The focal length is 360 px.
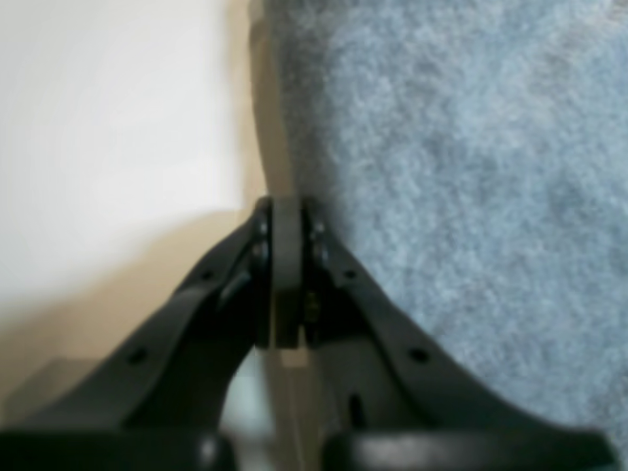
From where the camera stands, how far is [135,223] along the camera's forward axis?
113mm

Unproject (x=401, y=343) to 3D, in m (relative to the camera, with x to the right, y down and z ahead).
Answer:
(0.016, 0.020, 0.068)

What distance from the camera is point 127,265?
112 mm

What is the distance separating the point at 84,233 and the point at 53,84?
5.0 centimetres

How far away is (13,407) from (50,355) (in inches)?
0.79

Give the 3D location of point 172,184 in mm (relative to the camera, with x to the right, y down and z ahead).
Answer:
(-48, -17, 116)

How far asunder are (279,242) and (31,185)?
0.274 feet

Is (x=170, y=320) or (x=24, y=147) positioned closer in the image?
(x=170, y=320)

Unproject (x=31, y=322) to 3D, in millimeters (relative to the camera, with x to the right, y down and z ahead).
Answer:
(-91, 28, 106)

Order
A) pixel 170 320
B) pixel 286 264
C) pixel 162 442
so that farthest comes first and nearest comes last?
pixel 286 264
pixel 170 320
pixel 162 442

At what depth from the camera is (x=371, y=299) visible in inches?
3.13

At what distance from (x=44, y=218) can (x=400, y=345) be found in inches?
4.47

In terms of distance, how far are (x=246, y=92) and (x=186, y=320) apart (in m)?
0.09

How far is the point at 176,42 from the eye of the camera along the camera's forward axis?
0.391 feet

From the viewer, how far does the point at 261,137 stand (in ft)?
0.41

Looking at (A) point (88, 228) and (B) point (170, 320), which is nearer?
(B) point (170, 320)

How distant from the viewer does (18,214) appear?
4.16 inches

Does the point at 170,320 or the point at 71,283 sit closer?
the point at 170,320

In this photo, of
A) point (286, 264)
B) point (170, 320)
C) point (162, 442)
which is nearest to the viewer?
point (162, 442)

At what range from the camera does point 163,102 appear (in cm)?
11.7

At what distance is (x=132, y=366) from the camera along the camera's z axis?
0.06 meters

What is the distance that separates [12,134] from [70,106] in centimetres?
2.0

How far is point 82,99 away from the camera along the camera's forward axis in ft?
0.37
